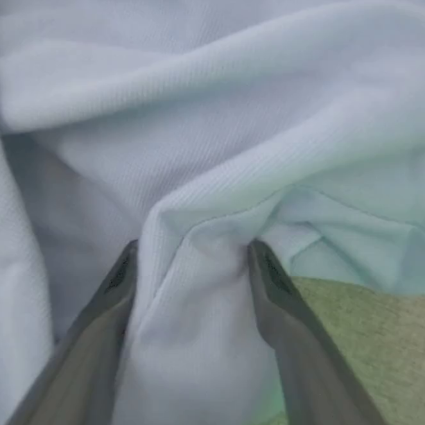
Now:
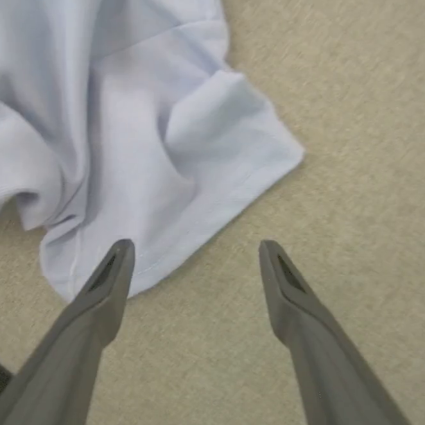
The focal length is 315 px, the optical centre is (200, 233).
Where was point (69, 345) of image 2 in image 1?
on the gripper
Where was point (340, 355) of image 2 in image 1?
on the gripper
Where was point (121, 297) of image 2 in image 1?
moved
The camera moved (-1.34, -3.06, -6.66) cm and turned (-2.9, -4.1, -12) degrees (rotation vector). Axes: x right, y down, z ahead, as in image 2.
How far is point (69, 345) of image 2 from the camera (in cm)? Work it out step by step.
In image 1: it moves with the camera, so can't triangulate
Depth: about 6.7 cm
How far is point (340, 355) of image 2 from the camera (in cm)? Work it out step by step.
In image 1: it moves with the camera, so can't triangulate
Depth: about 6.8 cm
